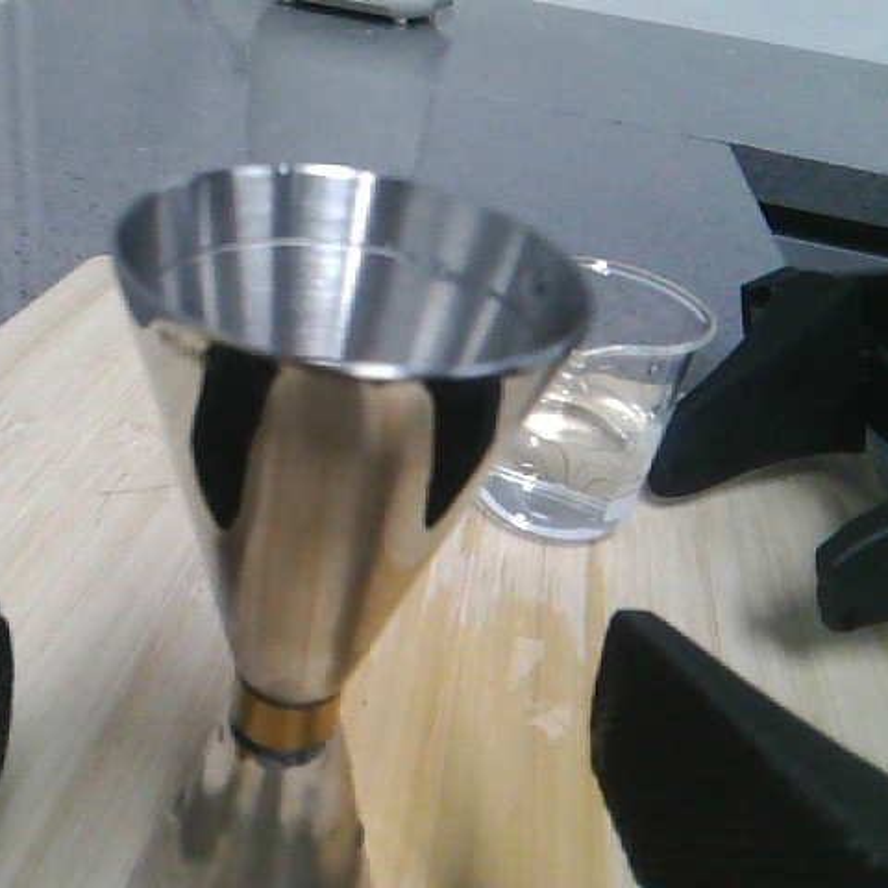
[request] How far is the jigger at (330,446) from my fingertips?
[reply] 5.0 cm
